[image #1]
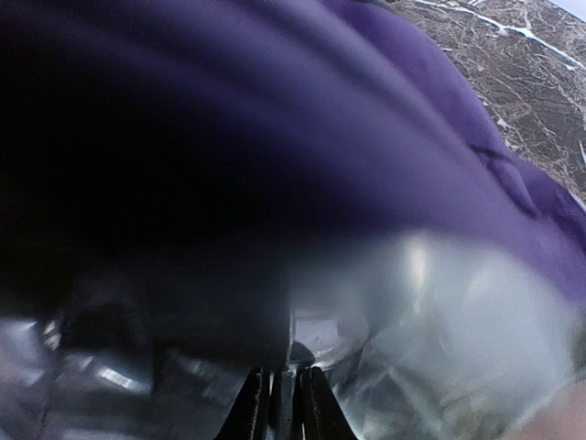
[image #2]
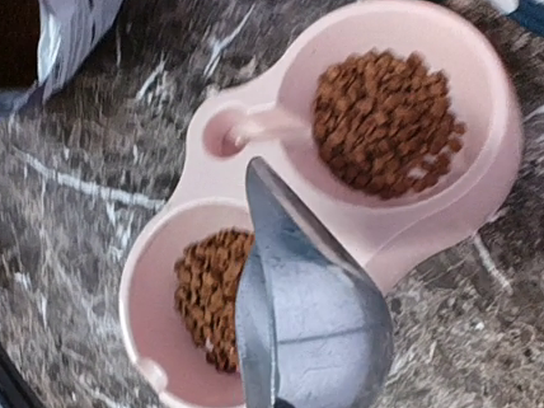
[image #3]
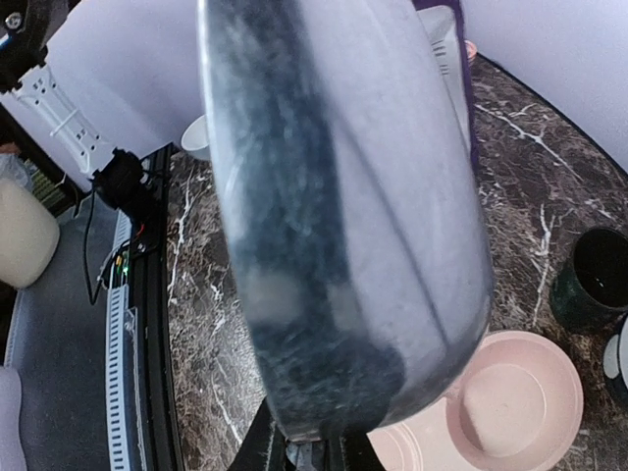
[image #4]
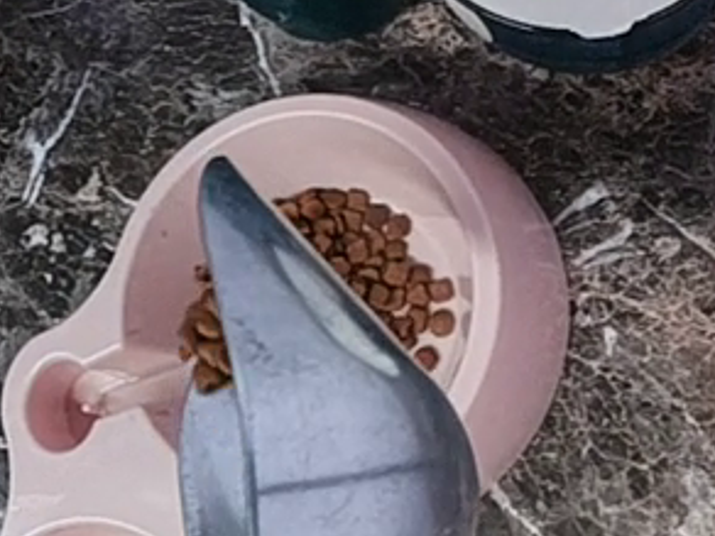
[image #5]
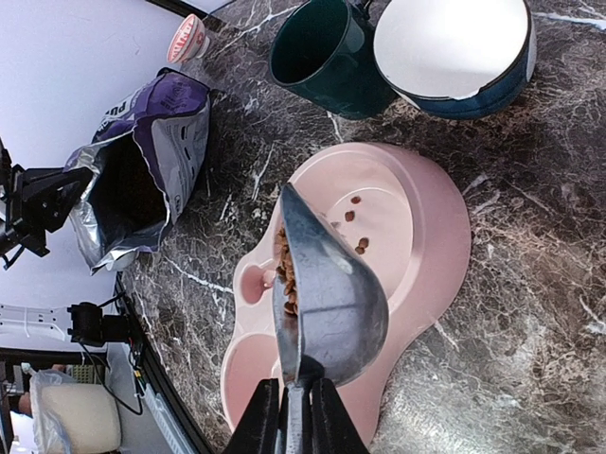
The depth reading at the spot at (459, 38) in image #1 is 0.229 metres.
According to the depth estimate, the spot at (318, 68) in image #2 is 0.265 metres from the camera.
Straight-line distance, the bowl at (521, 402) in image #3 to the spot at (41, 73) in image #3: 0.693 metres.
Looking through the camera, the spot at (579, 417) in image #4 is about 0.270 metres away.
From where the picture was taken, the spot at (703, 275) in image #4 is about 0.265 metres away.
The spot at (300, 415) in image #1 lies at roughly 0.066 metres from the camera.
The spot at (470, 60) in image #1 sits 0.217 metres from the camera.
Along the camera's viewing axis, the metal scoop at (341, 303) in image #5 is 0.093 metres out.
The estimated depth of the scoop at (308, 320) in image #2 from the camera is 0.088 metres.
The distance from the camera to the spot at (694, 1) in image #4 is 0.222 metres.
